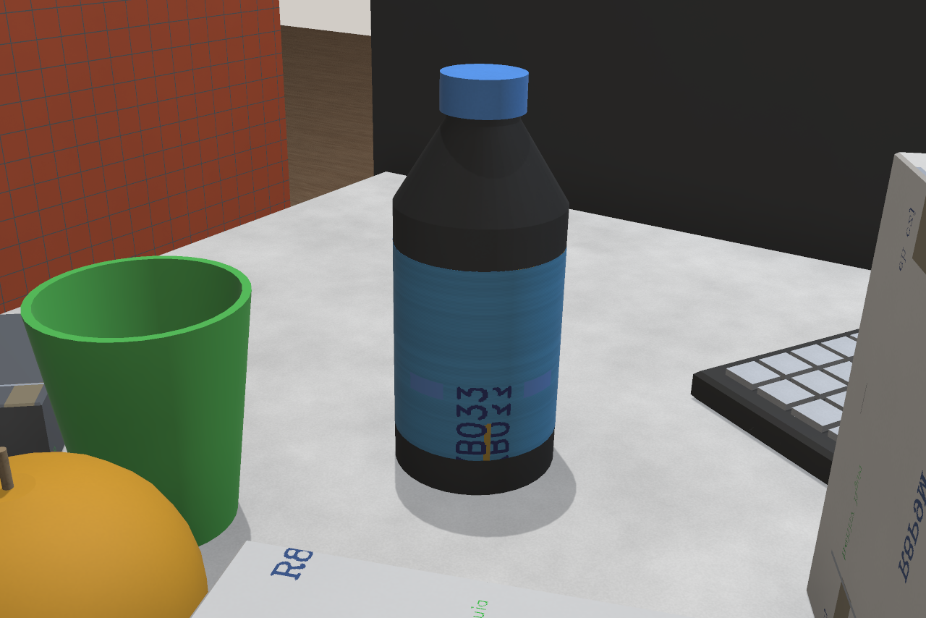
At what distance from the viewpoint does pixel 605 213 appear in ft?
2.168

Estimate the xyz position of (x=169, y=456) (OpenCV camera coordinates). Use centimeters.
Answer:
(-9.2, 4.6, 30.5)

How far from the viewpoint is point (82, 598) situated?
0.690ft

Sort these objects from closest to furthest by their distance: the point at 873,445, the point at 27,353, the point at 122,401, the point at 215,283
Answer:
the point at 873,445 < the point at 122,401 < the point at 215,283 < the point at 27,353

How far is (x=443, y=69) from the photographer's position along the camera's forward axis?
33.0cm

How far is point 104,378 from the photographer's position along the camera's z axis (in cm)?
28.6

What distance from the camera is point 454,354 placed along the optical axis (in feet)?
1.105

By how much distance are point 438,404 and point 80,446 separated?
0.119m

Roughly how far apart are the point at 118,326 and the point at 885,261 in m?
0.249

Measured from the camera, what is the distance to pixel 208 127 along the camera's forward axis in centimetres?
74.7

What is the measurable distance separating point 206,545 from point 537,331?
0.134 meters

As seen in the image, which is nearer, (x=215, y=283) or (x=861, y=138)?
(x=215, y=283)

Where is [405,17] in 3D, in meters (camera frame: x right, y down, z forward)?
(-0.041, -0.209, 0.695)

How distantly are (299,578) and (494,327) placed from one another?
163 millimetres

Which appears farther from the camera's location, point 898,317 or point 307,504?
point 307,504

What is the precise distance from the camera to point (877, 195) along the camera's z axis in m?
0.561

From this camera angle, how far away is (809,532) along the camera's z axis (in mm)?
342
